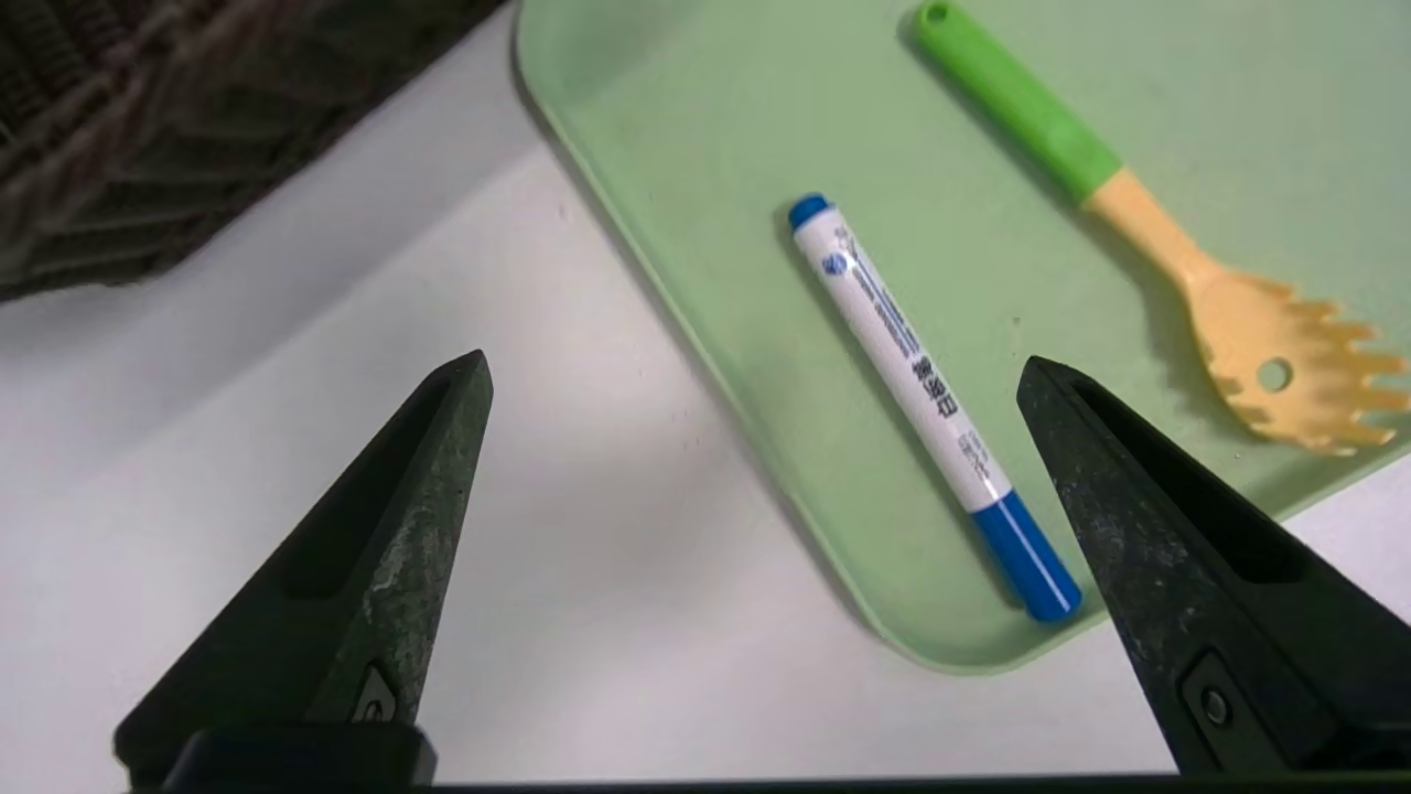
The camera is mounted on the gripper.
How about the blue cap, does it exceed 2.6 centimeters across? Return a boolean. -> False
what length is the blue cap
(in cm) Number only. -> 3.8
